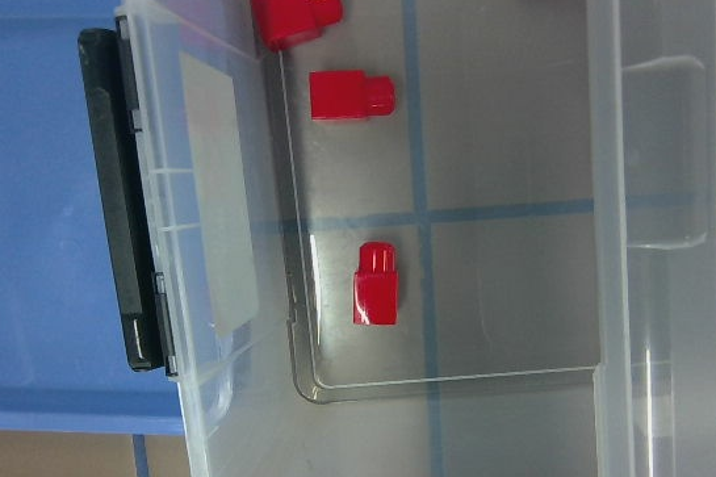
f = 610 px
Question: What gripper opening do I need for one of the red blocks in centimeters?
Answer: 3.2

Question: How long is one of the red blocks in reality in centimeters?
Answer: 6.0

